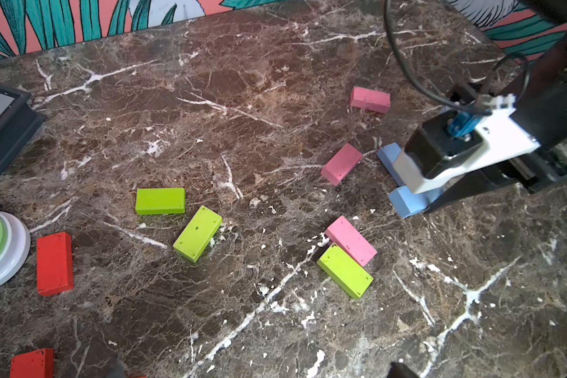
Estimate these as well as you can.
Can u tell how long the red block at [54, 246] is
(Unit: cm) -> 6.2 cm
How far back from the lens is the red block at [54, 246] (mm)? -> 299 mm
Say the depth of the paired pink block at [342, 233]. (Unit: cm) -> 33.6 cm
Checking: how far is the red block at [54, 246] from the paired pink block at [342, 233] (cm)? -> 33.5 cm
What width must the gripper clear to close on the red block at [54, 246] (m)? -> 0.035 m
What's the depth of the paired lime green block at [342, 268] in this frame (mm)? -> 317 mm
